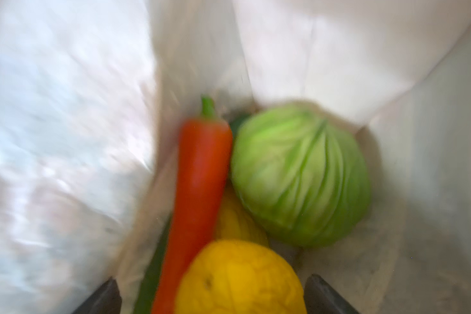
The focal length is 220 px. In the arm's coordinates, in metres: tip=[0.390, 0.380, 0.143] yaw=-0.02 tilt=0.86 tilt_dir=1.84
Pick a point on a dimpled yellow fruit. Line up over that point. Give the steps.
Dimpled yellow fruit: pixel (242, 302)
Going straight down, the gripper lands at: (215, 285)
Offset right in the picture ~ 0.012 m
Offset up in the picture ~ -0.006 m
Picture right, in the arm's axes = (cos(yaw), sin(yaw)) = (cos(-0.02), sin(-0.02)) = (1.000, -0.020)
Picture up, in the arm's axes = (-sin(yaw), cos(yaw)) = (0.020, 1.000)
Move = offset right * picture right + offset up * picture up = 0.012 * (1.000, -0.020) + (-0.006) * (0.020, 1.000) = (0.012, -0.006) m
Target = tip + move = (0.390, 0.380) + (0.012, -0.006) = (0.402, 0.374) m
Distance to move = sqrt(0.012**2 + (-0.006)**2) = 0.013 m
Lined up before moving (within 0.02 m)? 0.013 < 0.02, so yes
